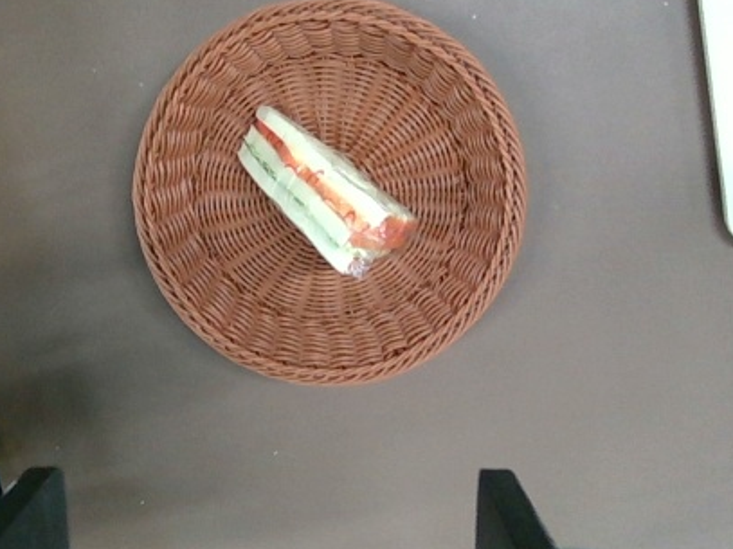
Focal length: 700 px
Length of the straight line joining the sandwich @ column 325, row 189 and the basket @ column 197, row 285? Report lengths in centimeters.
15.0cm.
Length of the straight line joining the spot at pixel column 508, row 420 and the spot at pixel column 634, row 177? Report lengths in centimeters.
23.8cm.
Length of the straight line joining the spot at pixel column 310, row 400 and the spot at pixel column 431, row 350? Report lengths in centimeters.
13.3cm.
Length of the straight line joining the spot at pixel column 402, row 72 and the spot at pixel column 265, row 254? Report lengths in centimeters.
18.2cm.
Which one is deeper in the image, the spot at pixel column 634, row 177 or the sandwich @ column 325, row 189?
The spot at pixel column 634, row 177.
